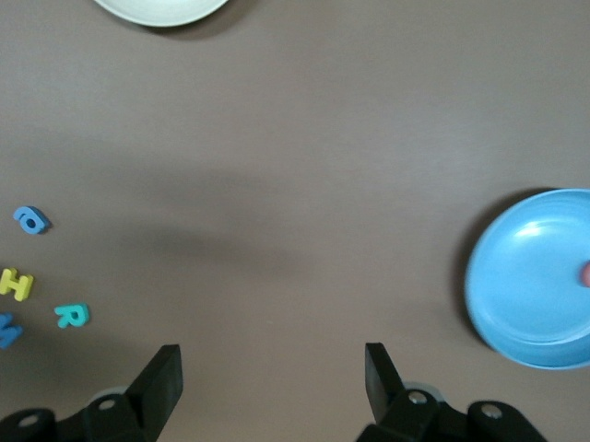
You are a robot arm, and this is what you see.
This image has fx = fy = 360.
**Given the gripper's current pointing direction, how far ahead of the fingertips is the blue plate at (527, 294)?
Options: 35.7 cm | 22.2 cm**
22.2 cm

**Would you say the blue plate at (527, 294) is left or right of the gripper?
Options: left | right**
right

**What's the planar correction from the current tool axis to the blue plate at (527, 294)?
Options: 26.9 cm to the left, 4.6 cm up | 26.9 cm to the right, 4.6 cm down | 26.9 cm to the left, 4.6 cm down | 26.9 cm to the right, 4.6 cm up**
26.9 cm to the right, 4.6 cm down

